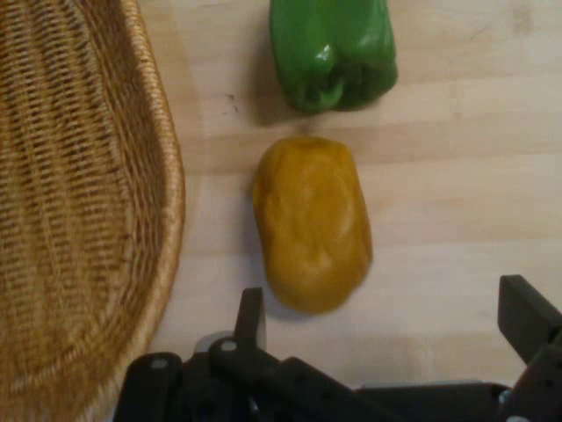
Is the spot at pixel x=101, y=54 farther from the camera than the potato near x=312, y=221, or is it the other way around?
the spot at pixel x=101, y=54
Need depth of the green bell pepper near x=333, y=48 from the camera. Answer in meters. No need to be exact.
about 0.27 m
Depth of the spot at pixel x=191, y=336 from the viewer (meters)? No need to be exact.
about 0.30 m
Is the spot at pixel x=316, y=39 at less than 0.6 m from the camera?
yes
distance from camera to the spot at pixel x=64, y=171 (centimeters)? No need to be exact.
about 32 cm
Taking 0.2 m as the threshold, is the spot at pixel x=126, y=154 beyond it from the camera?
yes
